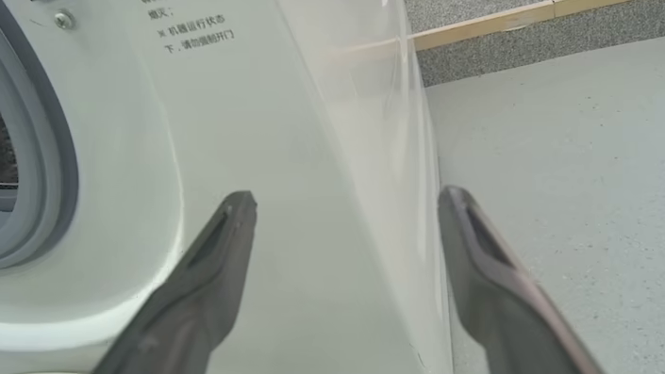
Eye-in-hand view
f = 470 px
Tell me if point (521,92) is nearer to the camera than 1000 mm. Return a boolean.
True
Which is farther out, point (274,102) or point (248,178)?
Of the pair point (274,102) and point (248,178), the one farther out is point (248,178).
How far off is point (413,125) from whoever took this picture? No need to be exact.
The depth of point (413,125) is 479 mm.
